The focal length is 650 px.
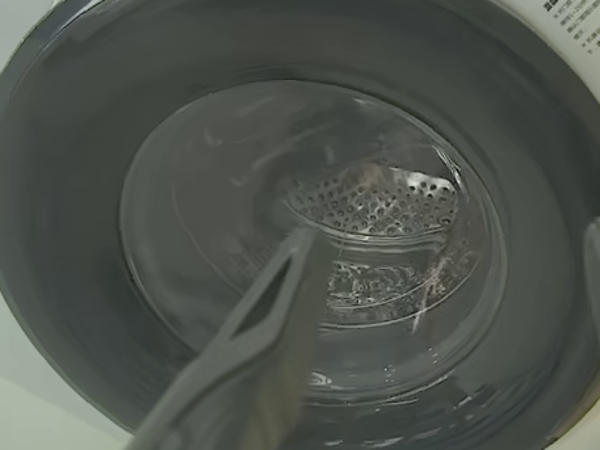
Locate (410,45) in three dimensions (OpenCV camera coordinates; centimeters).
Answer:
(6.3, -10.6, 37.8)

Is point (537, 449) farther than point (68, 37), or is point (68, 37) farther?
point (537, 449)

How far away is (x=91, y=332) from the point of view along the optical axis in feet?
1.87

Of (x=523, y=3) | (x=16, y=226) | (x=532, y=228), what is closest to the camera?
(x=523, y=3)

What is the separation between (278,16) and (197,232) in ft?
0.76

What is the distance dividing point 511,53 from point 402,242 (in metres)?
0.23

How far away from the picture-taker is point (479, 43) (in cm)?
35.6

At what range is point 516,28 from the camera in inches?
13.74

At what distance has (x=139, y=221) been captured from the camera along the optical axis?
21.66 inches

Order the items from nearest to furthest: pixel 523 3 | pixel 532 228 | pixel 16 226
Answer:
1. pixel 523 3
2. pixel 532 228
3. pixel 16 226

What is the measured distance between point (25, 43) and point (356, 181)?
23.5 centimetres

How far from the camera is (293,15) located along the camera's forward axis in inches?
15.13

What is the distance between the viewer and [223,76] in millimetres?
438

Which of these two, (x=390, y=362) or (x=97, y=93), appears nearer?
(x=97, y=93)

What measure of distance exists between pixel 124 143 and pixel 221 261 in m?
0.14

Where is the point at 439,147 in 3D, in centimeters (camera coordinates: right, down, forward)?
(9.6, -5.4, 45.3)

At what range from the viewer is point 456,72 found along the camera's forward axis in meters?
0.38

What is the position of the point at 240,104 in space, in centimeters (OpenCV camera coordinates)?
(-4.0, -8.4, 46.8)

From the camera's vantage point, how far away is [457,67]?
1.234 ft

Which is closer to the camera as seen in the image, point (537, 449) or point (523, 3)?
point (523, 3)

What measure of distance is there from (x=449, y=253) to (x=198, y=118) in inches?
8.45

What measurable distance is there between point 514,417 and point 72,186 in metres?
0.37

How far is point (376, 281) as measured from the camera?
57.1 centimetres
